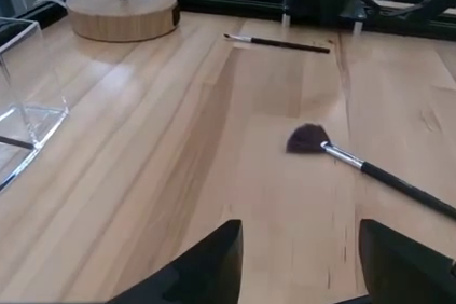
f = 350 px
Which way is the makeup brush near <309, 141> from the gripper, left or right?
right
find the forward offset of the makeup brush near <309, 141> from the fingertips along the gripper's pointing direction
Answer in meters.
0.199
